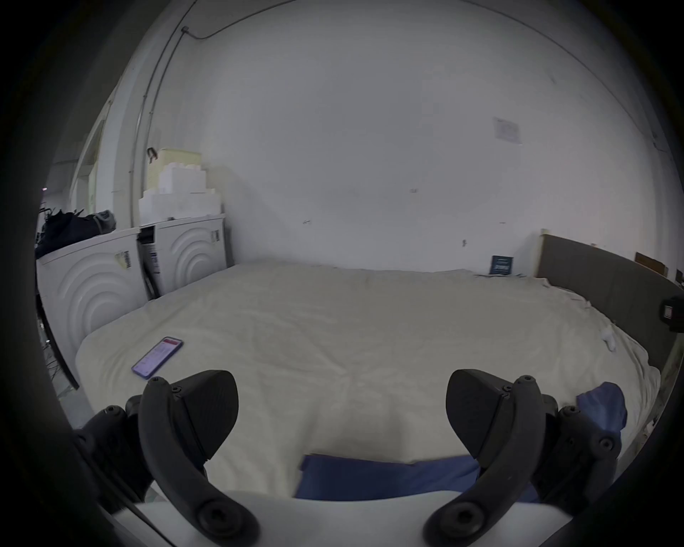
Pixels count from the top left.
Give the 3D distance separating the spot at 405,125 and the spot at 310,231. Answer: Approximately 0.883 metres.
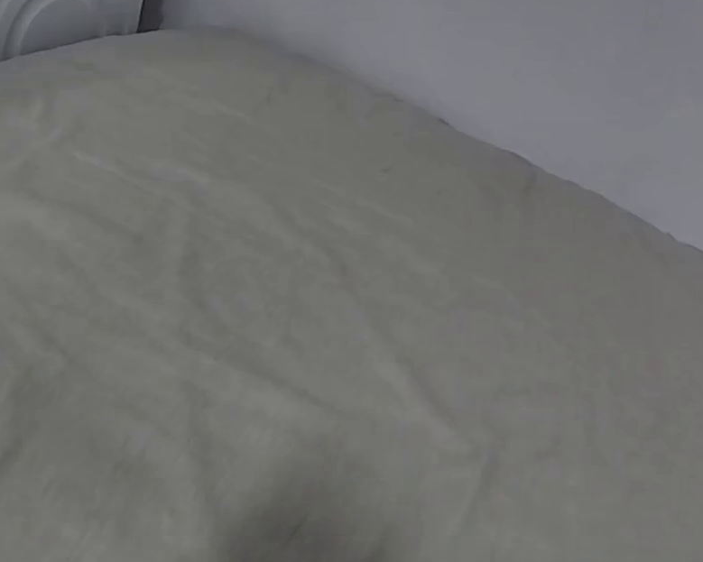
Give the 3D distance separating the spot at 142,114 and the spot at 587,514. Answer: Approximately 0.649 metres.
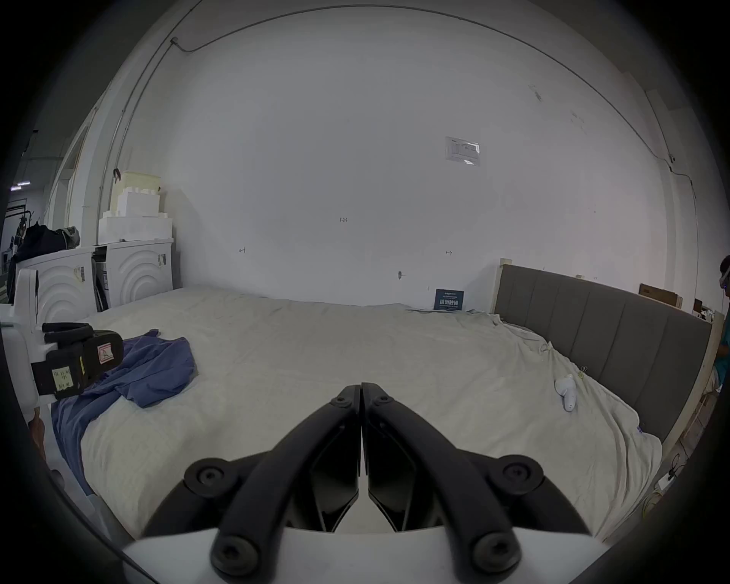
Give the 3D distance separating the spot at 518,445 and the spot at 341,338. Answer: Approximately 0.590 metres.
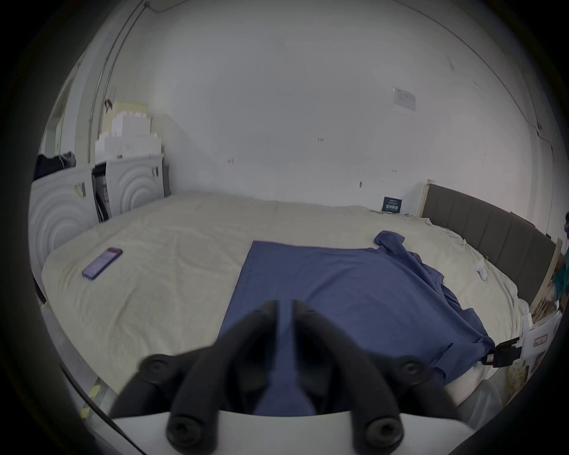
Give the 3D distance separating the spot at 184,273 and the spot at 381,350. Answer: Approximately 0.459 metres.
